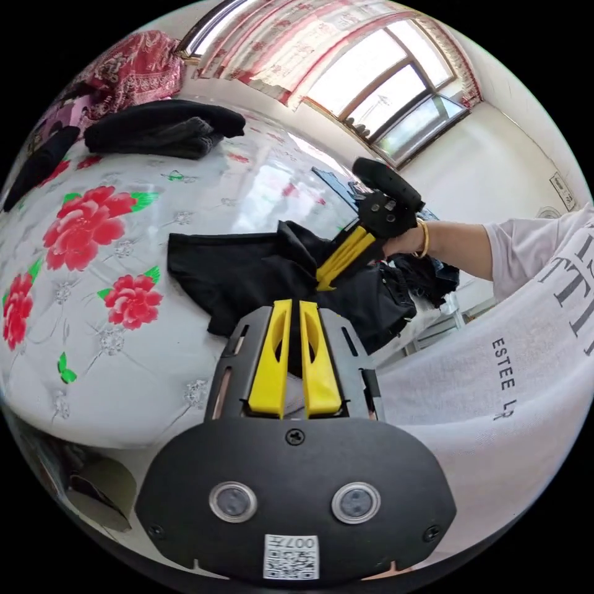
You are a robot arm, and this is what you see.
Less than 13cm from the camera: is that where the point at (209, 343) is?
No
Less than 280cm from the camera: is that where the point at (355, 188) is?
Yes
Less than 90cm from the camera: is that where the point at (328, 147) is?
No
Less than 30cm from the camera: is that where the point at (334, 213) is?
No
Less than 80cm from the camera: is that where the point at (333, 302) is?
Yes
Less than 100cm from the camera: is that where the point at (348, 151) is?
No
